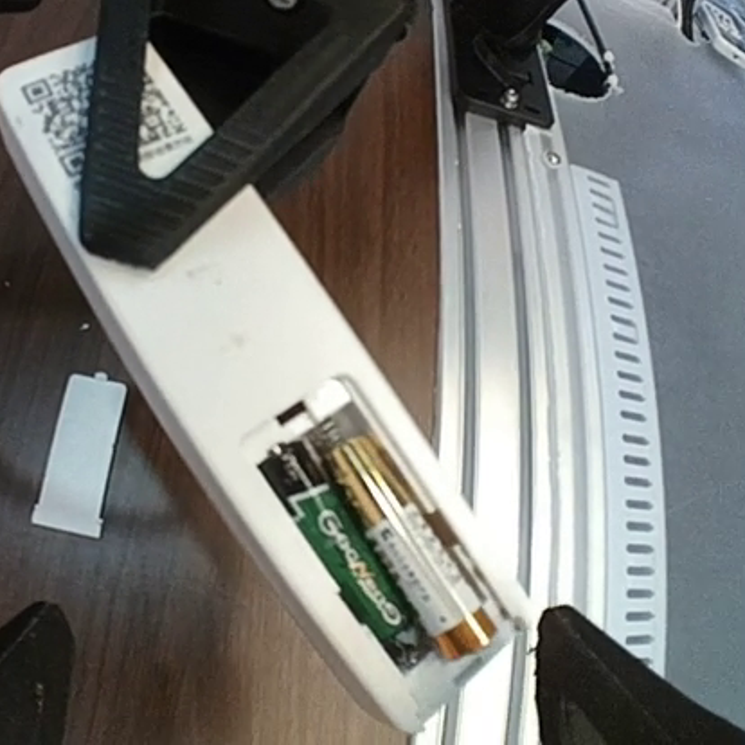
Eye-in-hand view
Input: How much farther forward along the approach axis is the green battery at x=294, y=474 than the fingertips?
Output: 1.6 cm.
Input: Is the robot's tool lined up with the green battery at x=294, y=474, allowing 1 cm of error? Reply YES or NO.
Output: NO.
